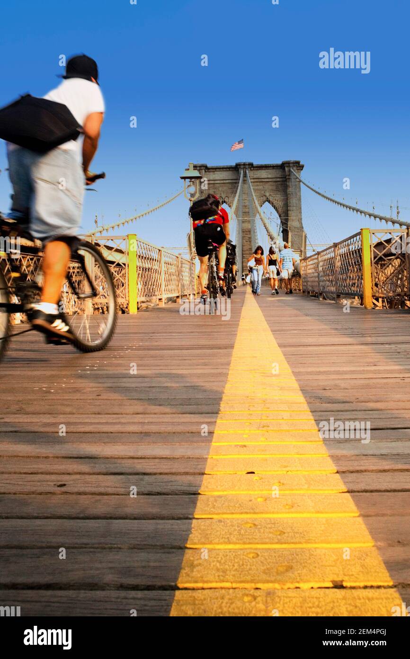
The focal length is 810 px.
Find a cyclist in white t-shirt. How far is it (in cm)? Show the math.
Pixel: (58, 189)
Endpoints: (39, 329), (76, 57)
Apparent span = sqrt((76 - 39)^2 + (329 - 57)^2) = 275 px
Real span ≈ 160.0 cm
Depth = focal length * real span / apparent span = 810 * 160.0 / 275 = 471.3 cm
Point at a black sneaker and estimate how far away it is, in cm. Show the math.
Pixel: (51, 326)
Endpoints: (30, 314), (75, 339)
Apparent span = sqrt((75 - 30)^2 + (339 - 314)^2) = 51 px
Real span ≈ 29.9 cm
Depth = focal length * real span / apparent span = 810 * 29.9 / 51 = 474.9 cm
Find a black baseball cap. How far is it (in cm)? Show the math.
Pixel: (82, 68)
Endpoints: (66, 67), (97, 69)
Apparent span = sqrt((97 - 66)^2 + (69 - 67)^2) = 31 px
Real span ≈ 19.0 cm
Depth = focal length * real span / apparent span = 810 * 19.0 / 31 = 496.5 cm
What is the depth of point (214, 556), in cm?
271.7
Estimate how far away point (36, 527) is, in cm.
286.2
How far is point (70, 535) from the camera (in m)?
2.820
